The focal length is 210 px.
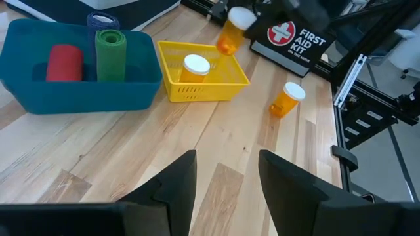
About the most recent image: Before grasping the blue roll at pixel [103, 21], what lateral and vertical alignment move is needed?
left by 15.6 centimeters, up by 8.4 centimeters

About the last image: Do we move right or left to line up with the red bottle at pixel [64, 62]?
left

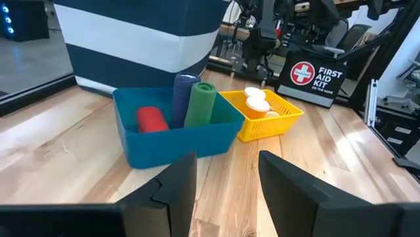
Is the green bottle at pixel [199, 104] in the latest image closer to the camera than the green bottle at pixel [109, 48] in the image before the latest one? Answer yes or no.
no

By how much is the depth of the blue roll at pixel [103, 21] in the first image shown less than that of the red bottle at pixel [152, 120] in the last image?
5.0 centimeters

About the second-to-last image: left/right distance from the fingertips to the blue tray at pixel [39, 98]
left by 22.2 centimeters

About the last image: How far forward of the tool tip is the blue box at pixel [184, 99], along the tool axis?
approximately 23.4 centimeters

